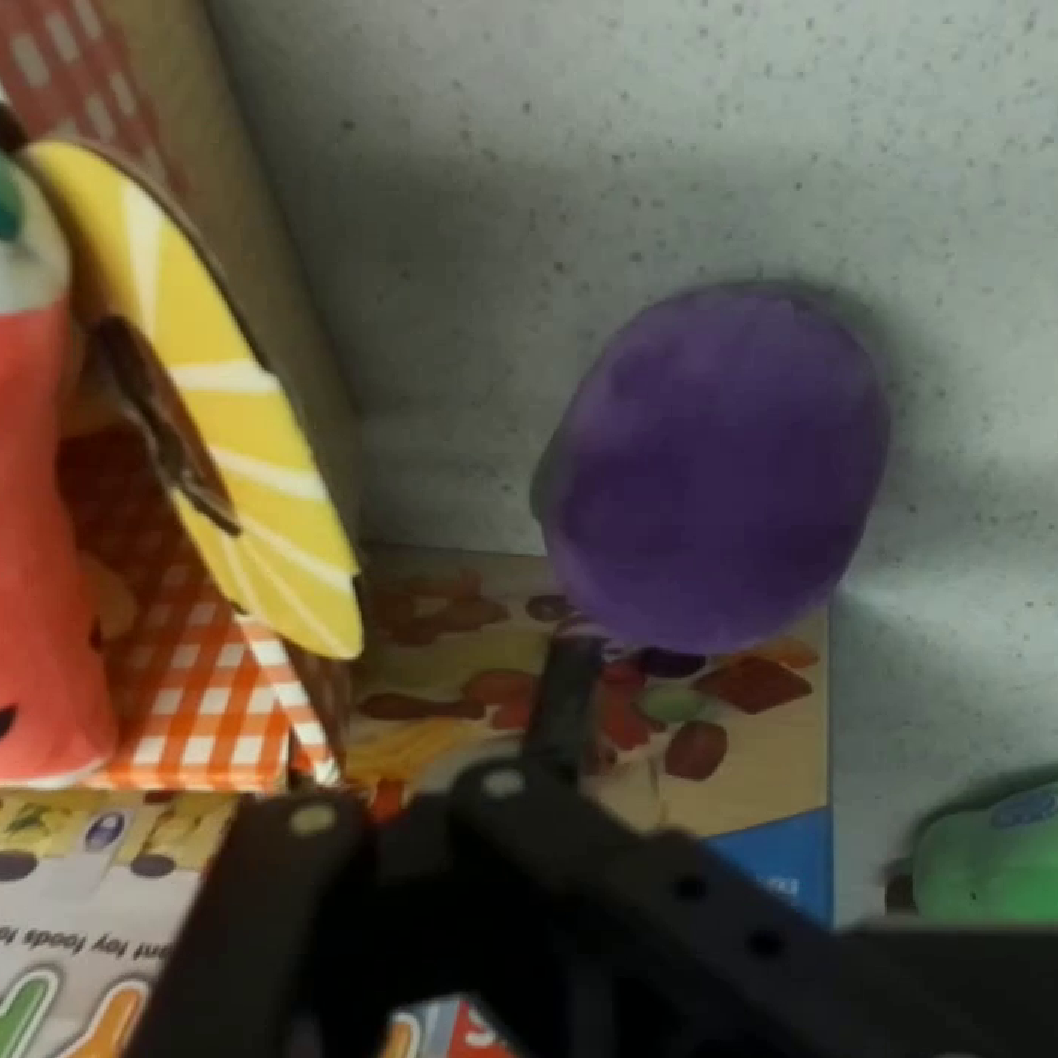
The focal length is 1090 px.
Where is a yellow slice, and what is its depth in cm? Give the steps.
Location: (285, 568)
Opposite edges: (77, 145), (332, 656)
Size in pixels = sqrt((332 - 77)^2 + (656 - 145)^2) = 571 px
Real size: about 7.4 cm
Distance from the camera = focal length * real size / size in pixels = 1090 * 7.4 / 571 = 14.1 cm
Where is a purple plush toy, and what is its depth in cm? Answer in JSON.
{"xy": [714, 452], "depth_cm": 20.6}
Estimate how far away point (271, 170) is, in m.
0.236
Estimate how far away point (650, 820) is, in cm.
22.9
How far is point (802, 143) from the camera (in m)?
0.220
